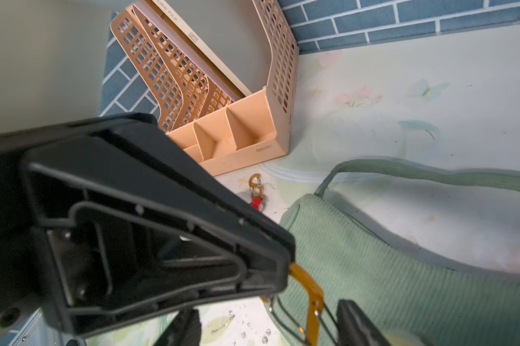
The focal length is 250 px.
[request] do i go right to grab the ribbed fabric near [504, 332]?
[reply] Yep.
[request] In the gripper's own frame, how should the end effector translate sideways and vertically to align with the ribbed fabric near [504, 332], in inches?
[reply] 7.4 in to the right; 4.1 in down.
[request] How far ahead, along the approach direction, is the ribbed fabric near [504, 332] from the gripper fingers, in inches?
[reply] 2.4 in.
